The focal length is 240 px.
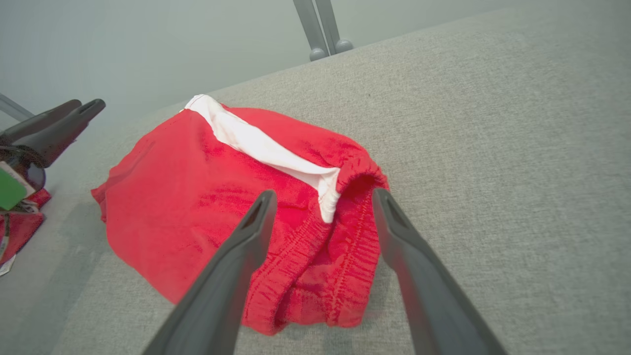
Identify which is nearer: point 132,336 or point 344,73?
point 132,336

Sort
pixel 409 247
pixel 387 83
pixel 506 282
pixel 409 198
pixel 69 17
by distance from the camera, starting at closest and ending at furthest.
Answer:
pixel 409 247 → pixel 506 282 → pixel 409 198 → pixel 387 83 → pixel 69 17

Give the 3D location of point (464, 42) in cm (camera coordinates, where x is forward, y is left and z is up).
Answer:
(24.9, -15.8, 14.1)

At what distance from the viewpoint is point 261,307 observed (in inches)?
4.81

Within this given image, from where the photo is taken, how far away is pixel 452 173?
0.557ft

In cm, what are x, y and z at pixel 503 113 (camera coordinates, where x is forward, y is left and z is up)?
(18.4, -14.7, 4.9)

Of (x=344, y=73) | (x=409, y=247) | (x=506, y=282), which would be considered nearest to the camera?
(x=409, y=247)

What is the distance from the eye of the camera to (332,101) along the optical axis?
0.837 feet

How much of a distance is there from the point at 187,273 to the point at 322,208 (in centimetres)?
11.0

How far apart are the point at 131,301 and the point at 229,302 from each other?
0.201 m

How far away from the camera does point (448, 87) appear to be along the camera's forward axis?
0.711ft

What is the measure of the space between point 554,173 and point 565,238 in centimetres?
4.3

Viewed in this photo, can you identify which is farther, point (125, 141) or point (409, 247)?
point (125, 141)

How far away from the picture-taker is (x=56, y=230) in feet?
0.964

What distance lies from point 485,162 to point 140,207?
0.939 feet

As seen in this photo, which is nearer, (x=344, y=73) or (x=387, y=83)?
(x=387, y=83)

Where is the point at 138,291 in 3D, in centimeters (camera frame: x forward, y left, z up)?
(20.0, 15.0, -9.7)

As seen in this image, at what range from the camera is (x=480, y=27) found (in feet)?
0.844

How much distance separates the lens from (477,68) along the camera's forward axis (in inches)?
8.64

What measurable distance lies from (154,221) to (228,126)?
10.4cm

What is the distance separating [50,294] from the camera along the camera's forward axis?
23.7 cm

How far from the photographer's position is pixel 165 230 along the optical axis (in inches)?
7.56

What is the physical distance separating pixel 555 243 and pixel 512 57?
17.4 centimetres
